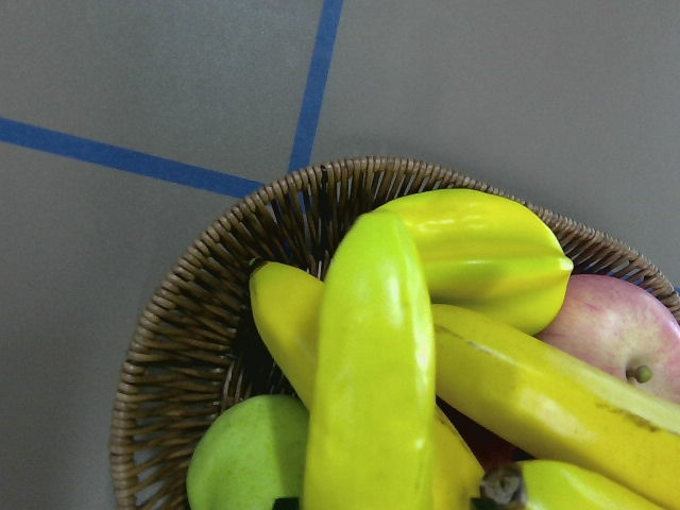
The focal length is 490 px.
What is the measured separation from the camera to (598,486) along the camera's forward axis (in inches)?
5.89

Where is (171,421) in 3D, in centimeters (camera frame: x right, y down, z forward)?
(-7.1, 7.1, 20.6)

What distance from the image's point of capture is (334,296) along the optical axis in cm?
14.3

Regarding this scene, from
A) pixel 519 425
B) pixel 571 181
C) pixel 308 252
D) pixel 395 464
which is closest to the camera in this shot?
pixel 395 464

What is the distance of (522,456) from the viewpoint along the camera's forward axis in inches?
6.74

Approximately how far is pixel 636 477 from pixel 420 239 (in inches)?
4.20

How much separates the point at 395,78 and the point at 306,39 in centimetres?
5.1

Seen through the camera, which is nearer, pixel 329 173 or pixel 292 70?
pixel 329 173

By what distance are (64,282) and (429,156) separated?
19.1 cm

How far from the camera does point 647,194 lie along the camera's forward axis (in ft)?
1.036

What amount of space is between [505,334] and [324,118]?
0.141 meters

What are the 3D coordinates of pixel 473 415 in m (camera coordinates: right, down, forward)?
(0.047, 0.058, 0.173)

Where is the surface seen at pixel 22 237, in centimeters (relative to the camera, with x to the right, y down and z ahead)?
(-13.8, -0.7, 21.2)

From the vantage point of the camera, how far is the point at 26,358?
0.212 meters

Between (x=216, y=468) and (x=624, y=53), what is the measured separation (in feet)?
1.093

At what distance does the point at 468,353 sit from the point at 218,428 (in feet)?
0.322

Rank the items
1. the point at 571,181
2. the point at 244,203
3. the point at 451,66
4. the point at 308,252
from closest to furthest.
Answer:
1. the point at 244,203
2. the point at 308,252
3. the point at 451,66
4. the point at 571,181

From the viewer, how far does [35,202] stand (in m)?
0.214

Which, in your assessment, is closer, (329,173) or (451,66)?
(329,173)

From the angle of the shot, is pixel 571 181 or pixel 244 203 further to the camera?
pixel 571 181

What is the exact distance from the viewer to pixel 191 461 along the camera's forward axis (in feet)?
0.638

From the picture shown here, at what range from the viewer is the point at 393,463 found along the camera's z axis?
126 mm

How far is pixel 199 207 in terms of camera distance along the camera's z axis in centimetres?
23.4
